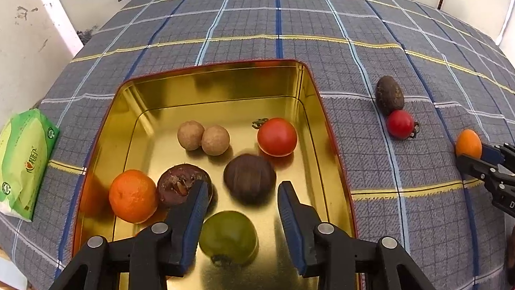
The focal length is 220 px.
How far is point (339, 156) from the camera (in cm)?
12.3
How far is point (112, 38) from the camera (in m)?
0.361
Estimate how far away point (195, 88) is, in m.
0.203
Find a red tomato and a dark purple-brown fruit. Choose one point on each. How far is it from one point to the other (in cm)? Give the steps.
Red tomato: pixel (276, 137), depth ~ 16.6 cm
Dark purple-brown fruit: pixel (249, 174), depth ~ 14.4 cm
Gap across the image ~ 3.2 cm
Depth gap = 16.6 - 14.4 = 2.2 cm
Total distance = sqrt(gap across the image**2 + depth gap**2) = sqrt(3.2**2 + 2.2**2) = 3.9 cm
